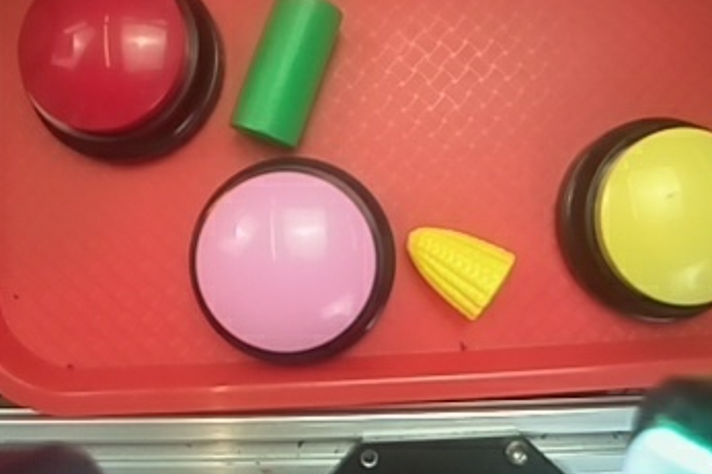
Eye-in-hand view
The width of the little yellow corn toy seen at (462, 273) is 28 millimeters.
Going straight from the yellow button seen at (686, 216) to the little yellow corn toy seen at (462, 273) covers 96 millimeters.
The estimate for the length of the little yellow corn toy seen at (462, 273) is 46 millimeters.
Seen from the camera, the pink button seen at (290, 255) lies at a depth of 272 millimeters.
